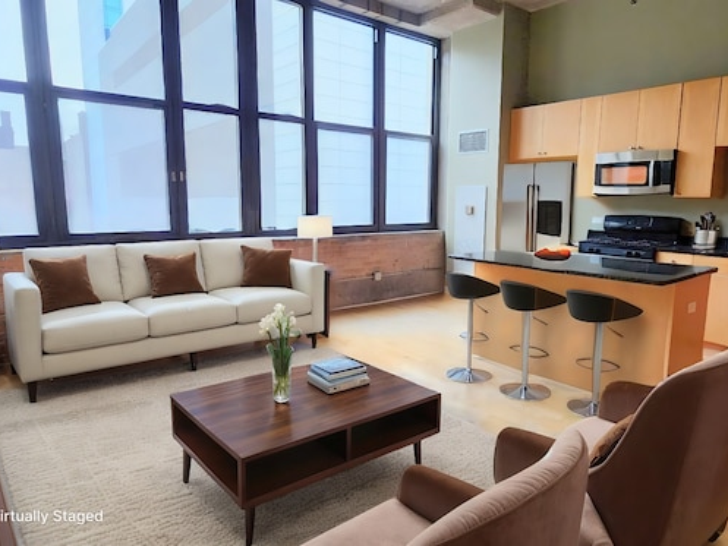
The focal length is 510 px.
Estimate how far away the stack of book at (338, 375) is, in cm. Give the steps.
Edges: (308, 381), (367, 367)
Physical size: about 30.8 cm
Size in pixels = sqrt((367 - 308)^2 + (381 - 367)^2) = 61 px
Depth = focal length * physical size / size in pixels = 510 * 30.8 / 61 = 257.5 cm
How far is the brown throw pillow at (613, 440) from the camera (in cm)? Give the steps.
Edges: (630, 414), (591, 467)
Physical size: about 19.6 cm
Size in pixels = sqrt((630 - 591)^2 + (467 - 414)^2) = 66 px
Depth = focal length * physical size / size in pixels = 510 * 19.6 / 66 = 151.5 cm
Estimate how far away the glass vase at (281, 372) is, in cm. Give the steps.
Edges: (279, 340), (286, 403)
Physical size: about 29.7 cm
Size in pixels = sqrt((286 - 279)^2 + (403 - 340)^2) = 63 px
Depth = focal length * physical size / size in pixels = 510 * 29.7 / 63 = 240.4 cm
